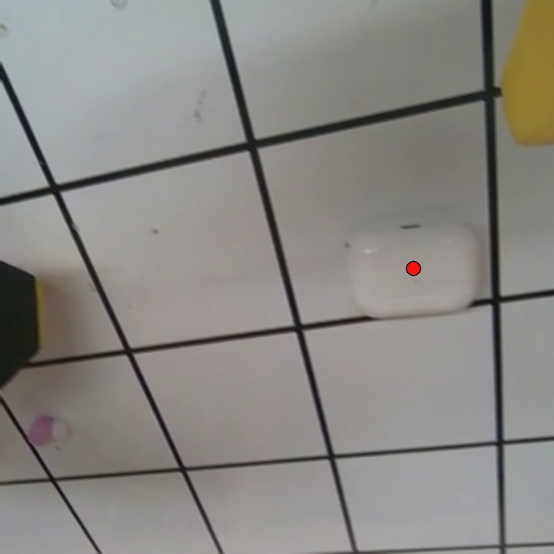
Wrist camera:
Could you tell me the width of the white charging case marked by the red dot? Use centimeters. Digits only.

6.1

